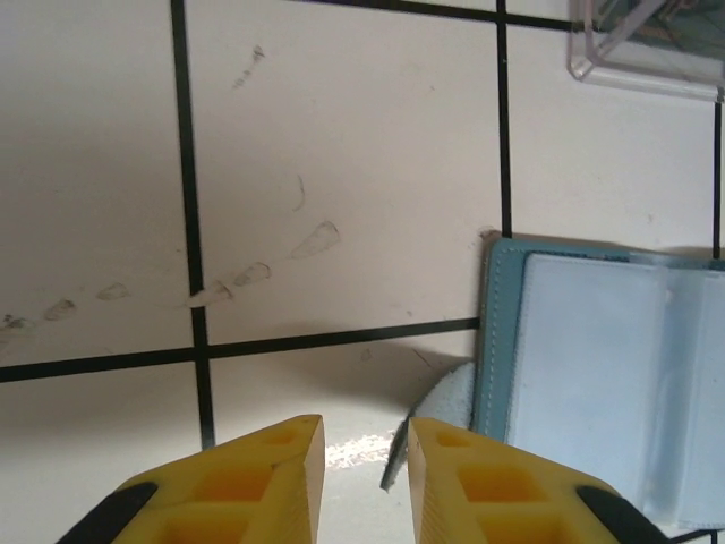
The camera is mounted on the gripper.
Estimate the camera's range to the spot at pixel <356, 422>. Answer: 13.9 cm
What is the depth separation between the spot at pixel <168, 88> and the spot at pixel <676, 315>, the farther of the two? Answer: 5.1 cm
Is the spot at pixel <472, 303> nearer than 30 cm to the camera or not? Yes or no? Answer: Yes
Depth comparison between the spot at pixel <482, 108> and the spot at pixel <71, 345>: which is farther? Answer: The spot at pixel <482, 108>
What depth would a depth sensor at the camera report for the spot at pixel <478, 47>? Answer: 14.4 cm
